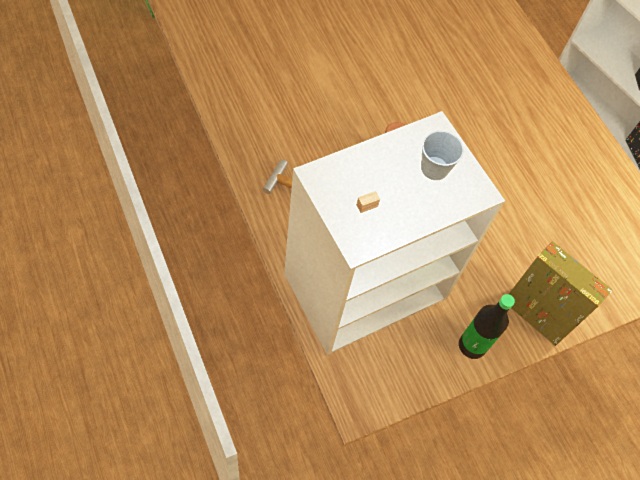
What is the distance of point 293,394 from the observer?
2.550 meters

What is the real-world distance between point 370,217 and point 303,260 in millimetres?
303

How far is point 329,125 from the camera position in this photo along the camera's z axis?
2218mm

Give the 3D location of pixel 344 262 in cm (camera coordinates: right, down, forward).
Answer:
(4.8, 4.4, 144.7)

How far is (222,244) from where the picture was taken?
2.796 meters

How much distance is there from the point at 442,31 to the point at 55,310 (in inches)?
65.09

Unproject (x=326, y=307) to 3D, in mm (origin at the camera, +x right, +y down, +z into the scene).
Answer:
(15, 156, 1706)

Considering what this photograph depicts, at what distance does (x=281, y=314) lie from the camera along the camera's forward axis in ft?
8.804

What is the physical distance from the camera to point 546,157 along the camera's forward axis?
222.8cm

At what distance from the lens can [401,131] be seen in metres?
1.587

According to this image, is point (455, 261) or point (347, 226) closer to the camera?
point (347, 226)

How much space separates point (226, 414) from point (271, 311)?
405 millimetres

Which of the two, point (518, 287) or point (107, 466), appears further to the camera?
point (107, 466)

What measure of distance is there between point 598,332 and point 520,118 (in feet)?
2.335

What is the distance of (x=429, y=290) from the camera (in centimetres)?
197.7

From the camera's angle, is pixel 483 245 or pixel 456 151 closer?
pixel 456 151

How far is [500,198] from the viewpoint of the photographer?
1527 mm
